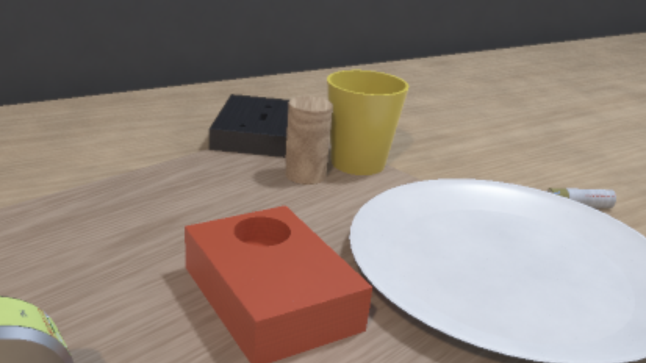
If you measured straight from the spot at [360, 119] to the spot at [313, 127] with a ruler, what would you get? 51mm
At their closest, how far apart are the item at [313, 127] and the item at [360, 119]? 8mm
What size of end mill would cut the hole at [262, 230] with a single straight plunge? 43mm
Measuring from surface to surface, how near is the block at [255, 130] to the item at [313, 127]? 19mm
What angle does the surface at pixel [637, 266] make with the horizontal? 21°
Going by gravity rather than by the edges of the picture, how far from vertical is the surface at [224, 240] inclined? 89°
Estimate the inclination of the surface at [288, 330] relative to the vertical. 0°
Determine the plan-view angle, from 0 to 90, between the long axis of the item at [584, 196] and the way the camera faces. 82°
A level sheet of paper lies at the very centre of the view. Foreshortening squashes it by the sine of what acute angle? 26°
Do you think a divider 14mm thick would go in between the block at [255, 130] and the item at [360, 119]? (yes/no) yes
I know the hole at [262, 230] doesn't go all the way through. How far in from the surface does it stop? 21mm
